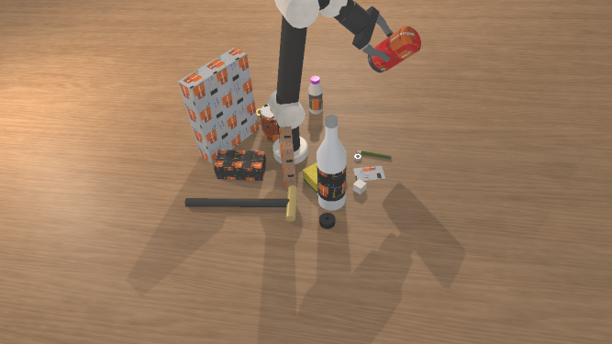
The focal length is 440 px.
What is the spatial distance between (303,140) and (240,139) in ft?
0.70

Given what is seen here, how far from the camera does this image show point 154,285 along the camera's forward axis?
3.559 ft

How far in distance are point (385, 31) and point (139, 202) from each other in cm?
87.5

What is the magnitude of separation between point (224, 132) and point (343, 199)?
43.0 cm

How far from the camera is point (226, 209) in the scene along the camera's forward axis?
1244mm

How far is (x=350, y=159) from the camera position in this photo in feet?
4.46

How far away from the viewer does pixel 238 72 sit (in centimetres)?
127.4

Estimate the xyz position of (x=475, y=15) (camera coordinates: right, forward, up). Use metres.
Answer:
(0.729, 1.922, 0.676)

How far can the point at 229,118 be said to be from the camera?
133.9 centimetres

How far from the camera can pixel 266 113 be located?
4.484ft

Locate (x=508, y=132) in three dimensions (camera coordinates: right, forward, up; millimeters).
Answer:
(634, 1410, 124)

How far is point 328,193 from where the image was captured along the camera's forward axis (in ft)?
3.85

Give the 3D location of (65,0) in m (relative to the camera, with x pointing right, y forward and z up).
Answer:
(-1.304, 2.284, 0.930)

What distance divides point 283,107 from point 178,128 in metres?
0.48

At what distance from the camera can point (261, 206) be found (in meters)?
1.23

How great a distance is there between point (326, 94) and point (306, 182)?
43.8 centimetres

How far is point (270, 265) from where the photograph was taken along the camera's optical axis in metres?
1.11
